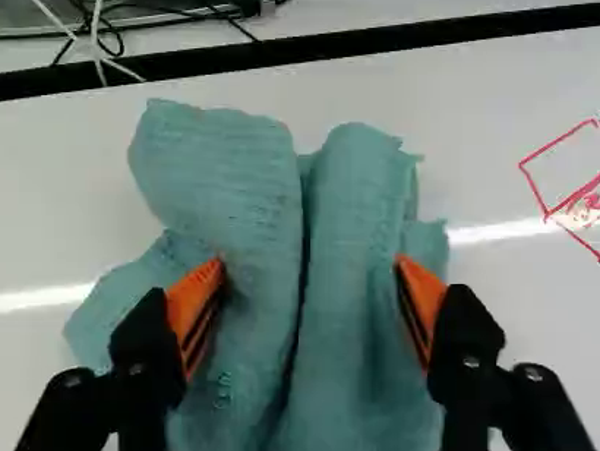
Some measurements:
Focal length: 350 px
What's the 3D distance the green towel seen at (x=233, y=192) to point (x=116, y=296)?
A) 5 inches B) 3 inches
B) 3 inches
At what distance from the camera does point (x=150, y=8) appear?
A) 12 inches B) 18 inches
A) 12 inches
is the green towel seen at (x=233, y=192) nearer to camera compared to point (x=550, y=139)
A) Yes B) No
A) Yes
Quick sanity check: point (x=113, y=133) more than 20 inches out from the camera?
A) Yes B) No
B) No
Camera-to-point (x=116, y=296) range?
A) 5 inches B) 7 inches C) 15 inches D) 10 inches
B) 7 inches
